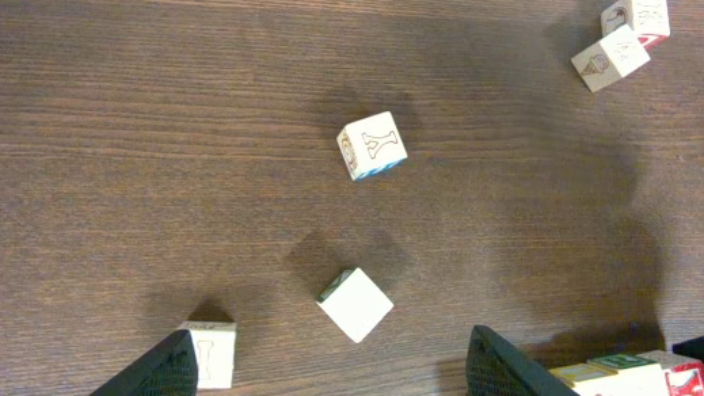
Give me the range from the camera to point (x=315, y=132). Answer: 11.3 in
depth of point (x=554, y=313) Answer: 12.0 in
Which has the larger distance to the camera, point (x=668, y=322) or point (x=18, y=366)? Answer: Point (x=668, y=322)
please estimate depth for point (x=620, y=342) Answer: 12.3 in
How far is point (x=517, y=21) to point (x=552, y=364)? Answer: 9.7 in
Range to point (x=552, y=364)? Answer: 11.8 in
how far away is point (x=517, y=21) from the camera in this shot Answer: 13.1 in
